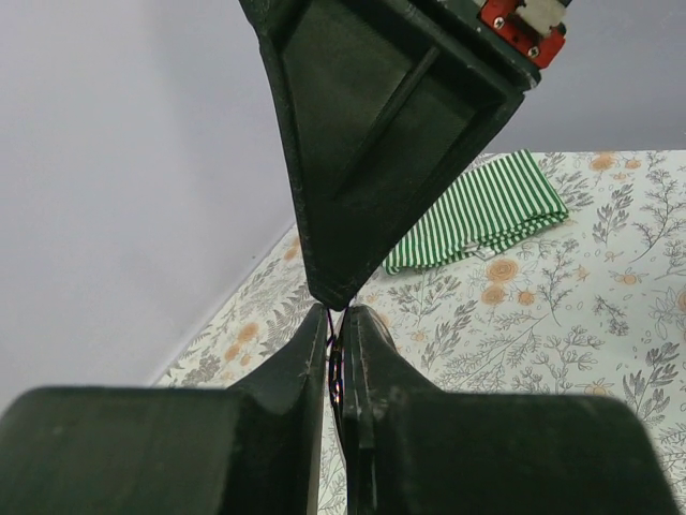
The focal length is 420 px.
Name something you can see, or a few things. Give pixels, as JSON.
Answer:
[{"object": "keyring", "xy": [336, 370]}]

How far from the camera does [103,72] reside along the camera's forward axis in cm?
61.5

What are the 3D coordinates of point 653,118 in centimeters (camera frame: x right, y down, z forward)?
(42.8, -20.1, 57.3)

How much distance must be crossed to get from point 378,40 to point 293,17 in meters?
0.021

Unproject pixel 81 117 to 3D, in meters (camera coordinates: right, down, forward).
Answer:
(-0.388, -0.214, 0.606)

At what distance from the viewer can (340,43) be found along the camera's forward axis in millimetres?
102

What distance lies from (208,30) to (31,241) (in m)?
0.445

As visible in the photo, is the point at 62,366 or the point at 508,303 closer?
the point at 508,303

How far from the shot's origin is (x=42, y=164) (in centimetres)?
58.3

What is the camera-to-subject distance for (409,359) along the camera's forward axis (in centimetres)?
51.2

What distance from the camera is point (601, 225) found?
514mm

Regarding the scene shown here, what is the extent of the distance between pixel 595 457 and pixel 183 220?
2.551 ft

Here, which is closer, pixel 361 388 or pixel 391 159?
pixel 361 388

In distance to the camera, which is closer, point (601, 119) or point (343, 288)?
point (343, 288)

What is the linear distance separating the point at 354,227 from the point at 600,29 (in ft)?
1.984

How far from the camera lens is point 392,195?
0.115m

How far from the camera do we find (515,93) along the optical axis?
3.78 inches

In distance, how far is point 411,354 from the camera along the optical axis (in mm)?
516
